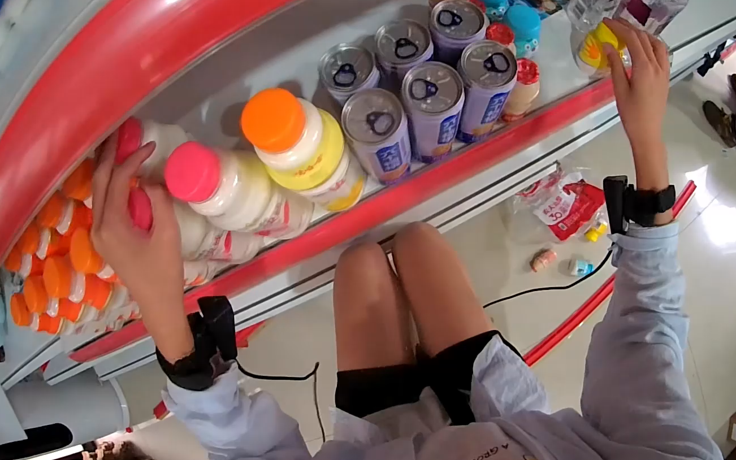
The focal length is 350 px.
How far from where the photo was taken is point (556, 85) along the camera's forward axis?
366 mm

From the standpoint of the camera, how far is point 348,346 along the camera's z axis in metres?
0.575

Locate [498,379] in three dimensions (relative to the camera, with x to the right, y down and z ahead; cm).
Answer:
(19.1, 23.6, 47.6)

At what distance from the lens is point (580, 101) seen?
0.360m

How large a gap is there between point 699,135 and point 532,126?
1548 millimetres

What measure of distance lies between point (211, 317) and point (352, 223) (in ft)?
0.621

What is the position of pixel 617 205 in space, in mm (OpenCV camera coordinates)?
(288, -20, 328)

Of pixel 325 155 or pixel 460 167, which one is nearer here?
pixel 325 155

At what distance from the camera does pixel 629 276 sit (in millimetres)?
311

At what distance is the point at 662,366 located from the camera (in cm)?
21.9

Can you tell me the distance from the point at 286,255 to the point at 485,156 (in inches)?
10.21

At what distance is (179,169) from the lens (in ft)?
0.661

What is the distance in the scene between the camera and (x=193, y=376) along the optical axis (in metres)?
0.256

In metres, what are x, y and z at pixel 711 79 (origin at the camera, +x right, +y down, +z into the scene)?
(1.585, -0.638, 0.895)

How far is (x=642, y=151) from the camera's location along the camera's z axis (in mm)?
276

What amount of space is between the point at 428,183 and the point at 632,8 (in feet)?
1.132

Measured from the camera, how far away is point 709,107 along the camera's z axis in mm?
906

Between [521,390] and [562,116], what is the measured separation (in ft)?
1.349

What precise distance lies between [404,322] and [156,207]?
470mm
